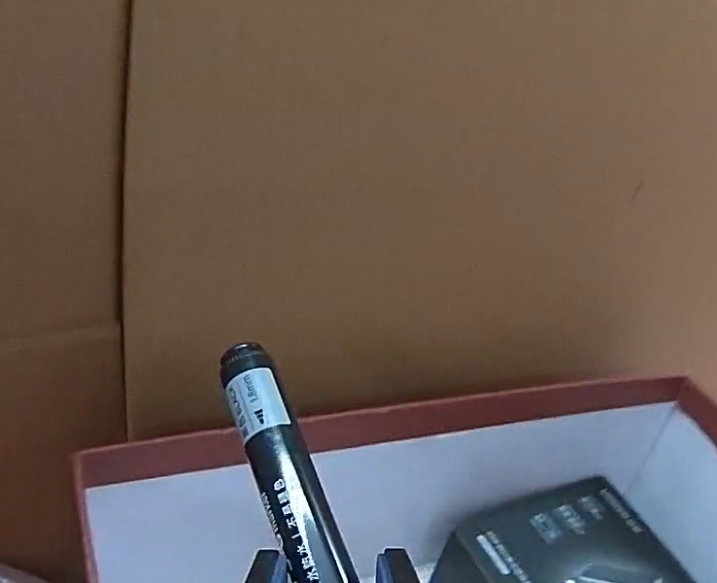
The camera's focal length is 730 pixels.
Compare the depth of point <485, 491> and the black marker pen @ <293, 514>; which is closer to the camera?
[1] point <485, 491>
[2] the black marker pen @ <293, 514>
[2] the black marker pen @ <293, 514>
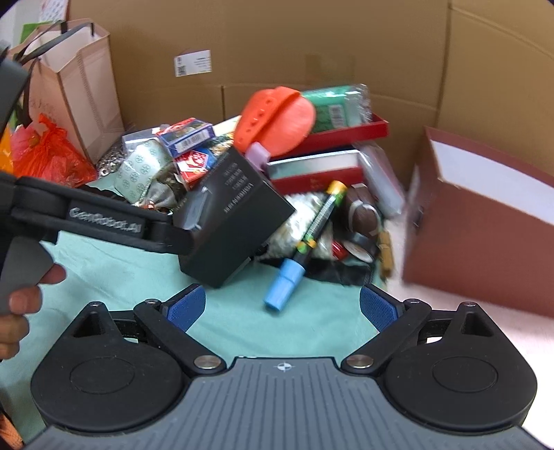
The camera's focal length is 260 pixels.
Compare the depth of point <429, 90> and the blue cap @ <285, 284>; which is closer to the camera?
[1] point <429, 90>
[2] the blue cap @ <285, 284>
[2] the blue cap @ <285, 284>
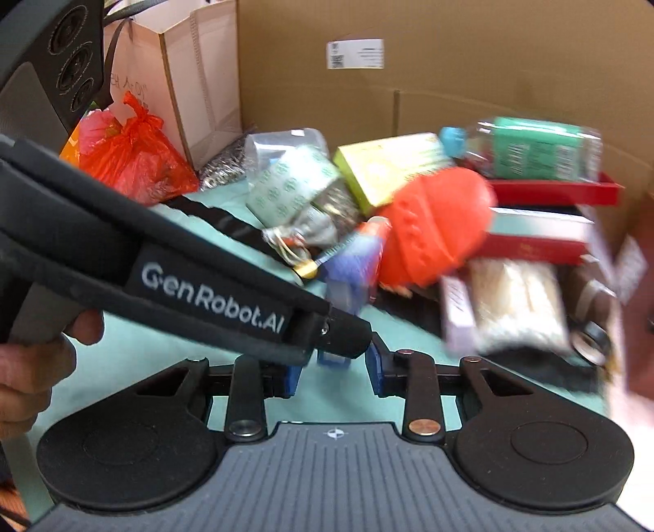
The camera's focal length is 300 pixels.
Compare the depth of point <166, 149> and the beige packet @ <515, 303>; which is closer to the camera?
[1] point <166, 149>
[2] the beige packet @ <515, 303>
[2] the beige packet @ <515, 303>
